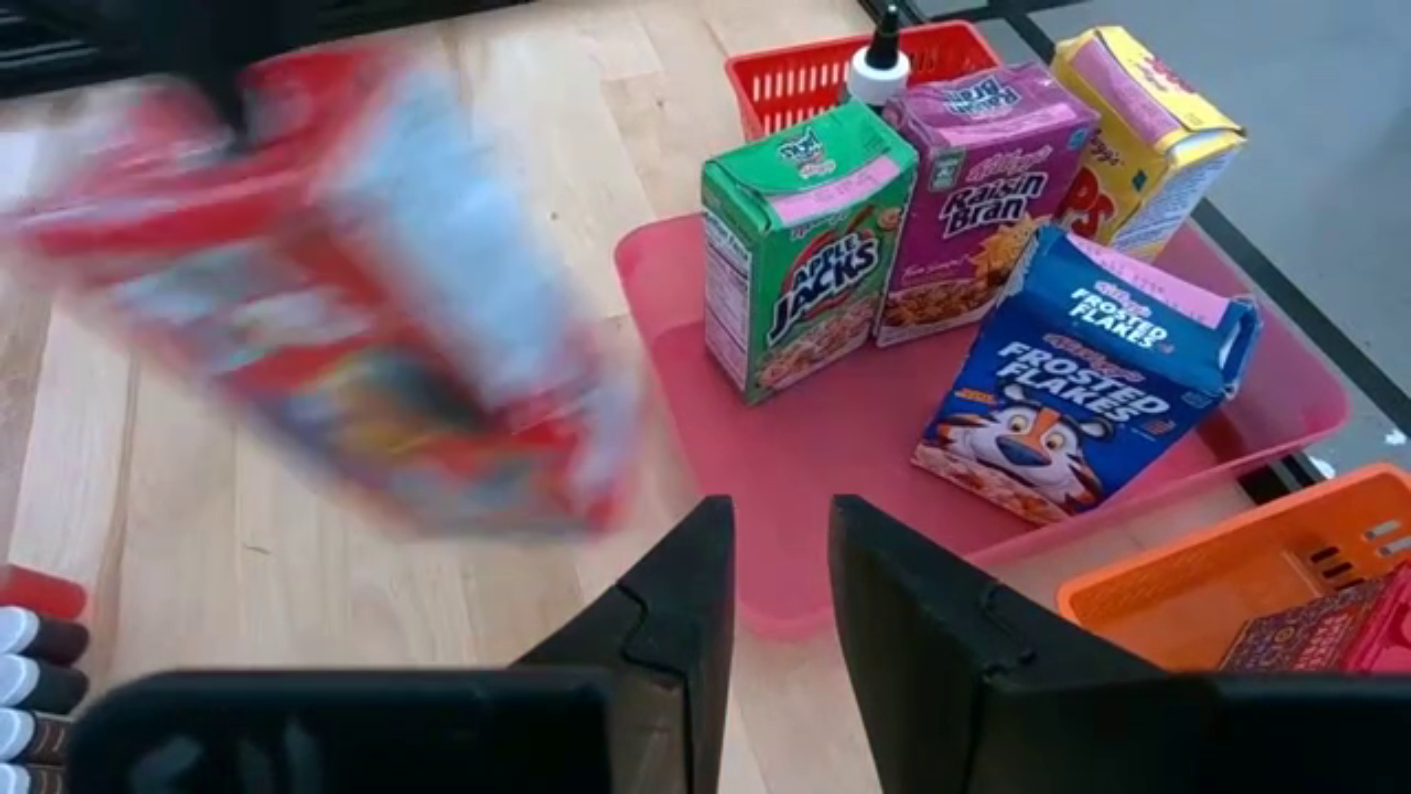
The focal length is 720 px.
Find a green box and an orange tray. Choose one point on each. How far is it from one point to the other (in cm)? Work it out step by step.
Green box: pixel (805, 195), depth ≈ 25.7 cm
Orange tray: pixel (1169, 603), depth ≈ 29.2 cm
Gap across the image ≈ 22.0 cm
Depth gap = 29.2 − 25.7 = 3.5 cm
Distance = √(gap across the image² + depth gap²) = √(22.0² + 3.5²) = 22.3 cm
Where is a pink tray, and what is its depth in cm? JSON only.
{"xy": [761, 451], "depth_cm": 33.6}
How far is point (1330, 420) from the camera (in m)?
0.274
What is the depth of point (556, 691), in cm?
3.5
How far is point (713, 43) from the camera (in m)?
0.501
